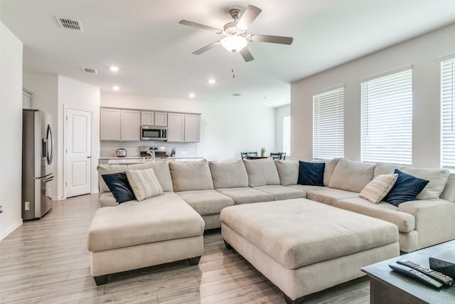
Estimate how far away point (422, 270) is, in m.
1.173
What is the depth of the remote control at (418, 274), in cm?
118.0
